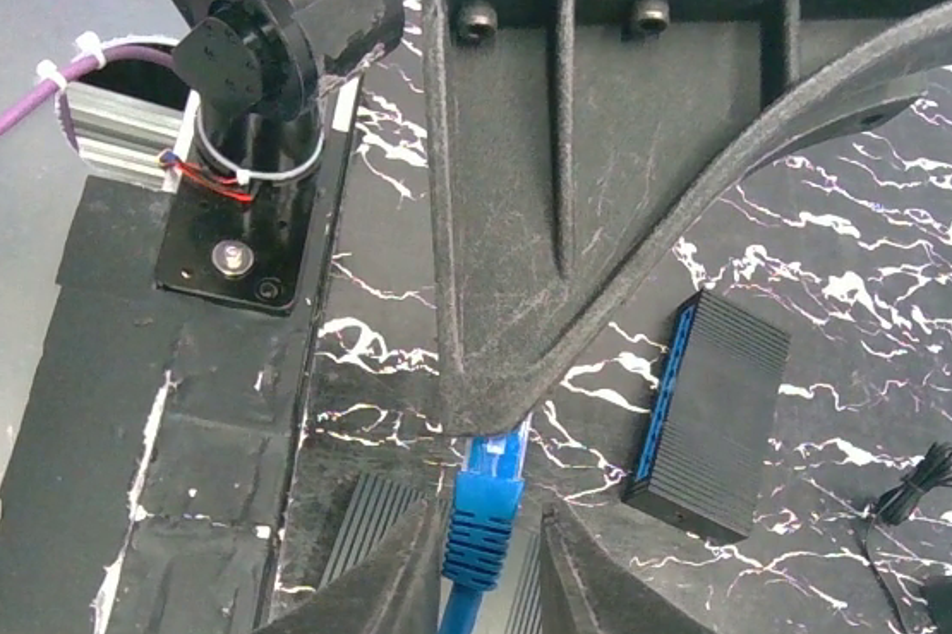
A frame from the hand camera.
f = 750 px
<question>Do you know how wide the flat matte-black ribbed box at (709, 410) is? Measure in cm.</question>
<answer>7.0 cm</answer>
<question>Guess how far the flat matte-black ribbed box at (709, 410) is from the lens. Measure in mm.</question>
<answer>423 mm</answer>
